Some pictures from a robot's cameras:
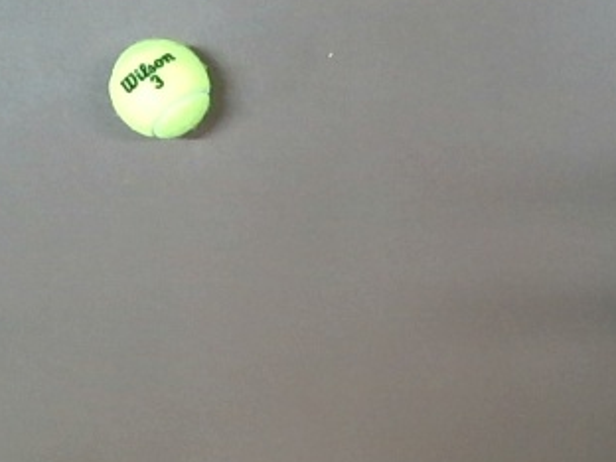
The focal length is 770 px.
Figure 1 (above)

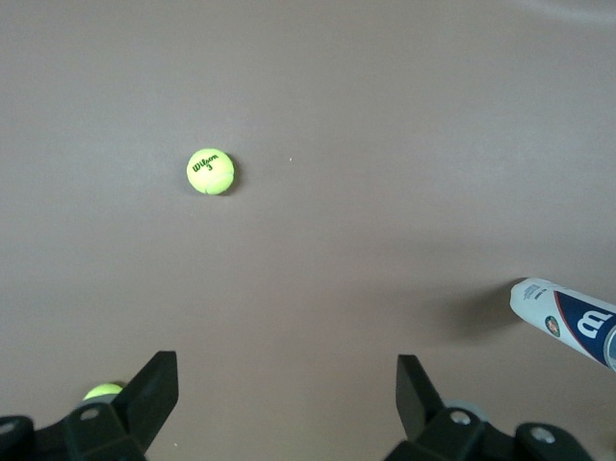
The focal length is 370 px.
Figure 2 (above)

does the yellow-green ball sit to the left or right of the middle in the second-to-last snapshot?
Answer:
Left
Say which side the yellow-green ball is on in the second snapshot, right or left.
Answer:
Left
